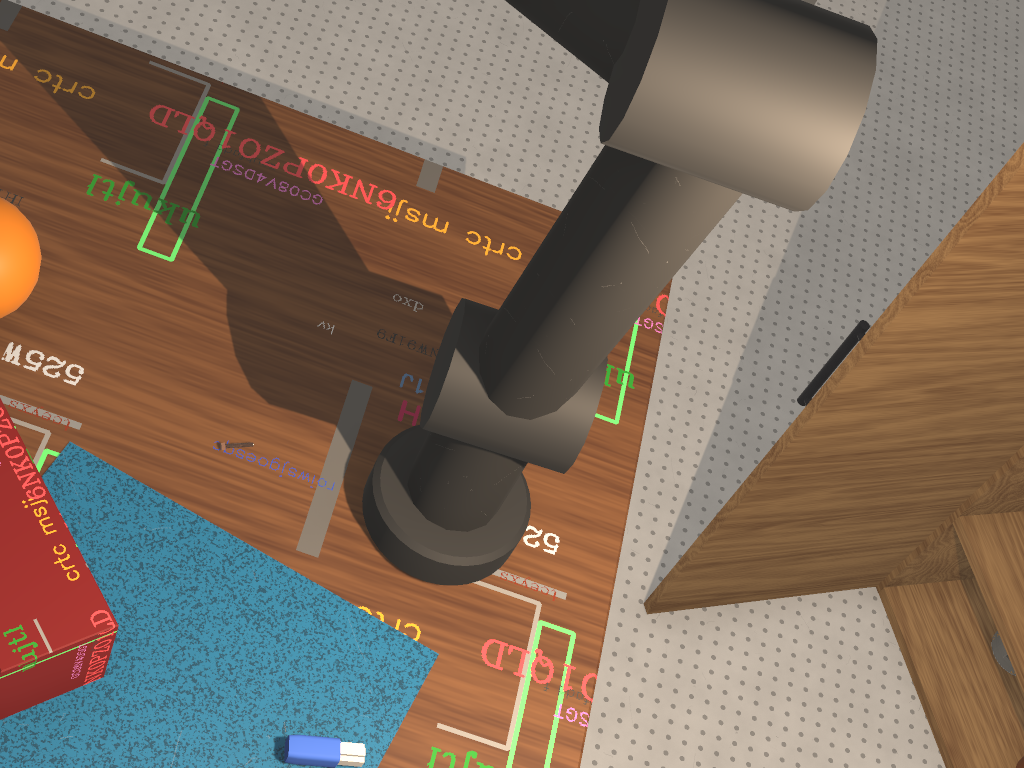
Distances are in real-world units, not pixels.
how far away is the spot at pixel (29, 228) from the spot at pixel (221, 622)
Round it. 0.27 metres
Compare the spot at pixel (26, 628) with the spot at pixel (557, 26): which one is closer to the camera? the spot at pixel (557, 26)
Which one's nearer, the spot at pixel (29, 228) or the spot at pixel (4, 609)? the spot at pixel (4, 609)
